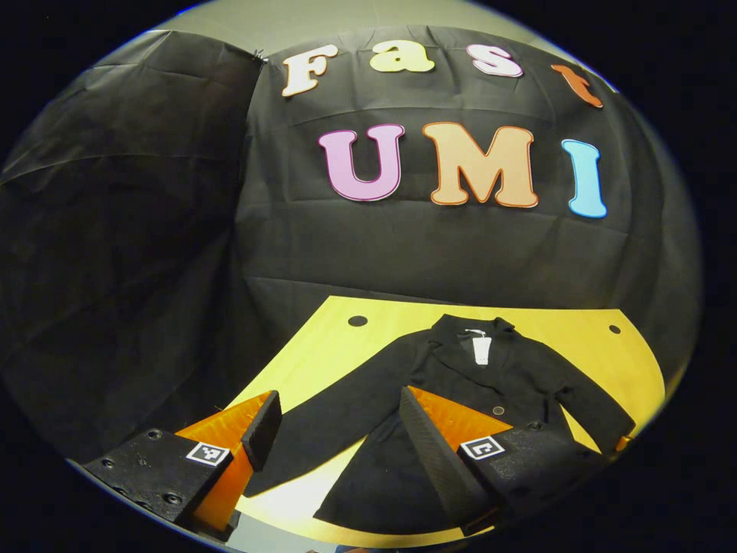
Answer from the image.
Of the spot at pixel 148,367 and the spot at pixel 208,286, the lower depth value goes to the spot at pixel 148,367.
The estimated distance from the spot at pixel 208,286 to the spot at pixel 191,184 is 392 mm.
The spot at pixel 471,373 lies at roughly 404 mm from the camera.
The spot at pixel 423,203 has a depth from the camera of 711 mm.
